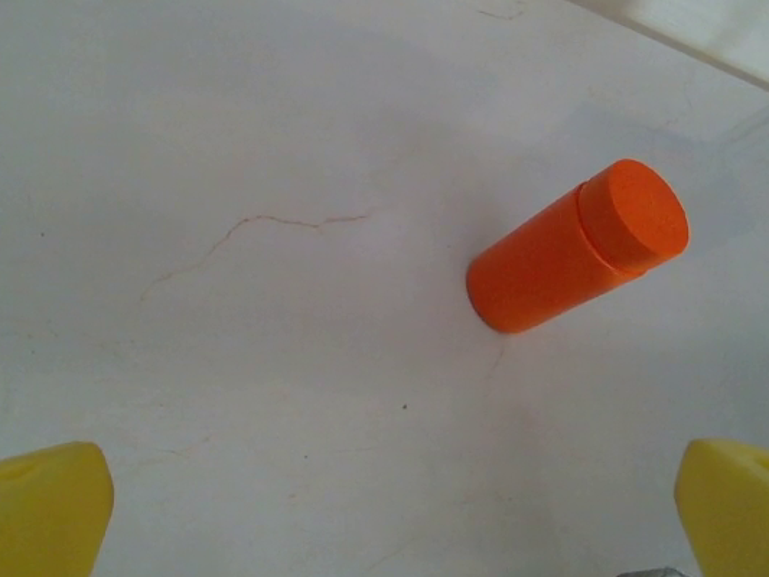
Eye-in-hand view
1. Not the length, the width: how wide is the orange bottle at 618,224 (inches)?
2 inches
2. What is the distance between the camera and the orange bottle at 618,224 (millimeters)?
242 millimeters
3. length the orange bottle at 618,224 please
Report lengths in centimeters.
12 centimeters
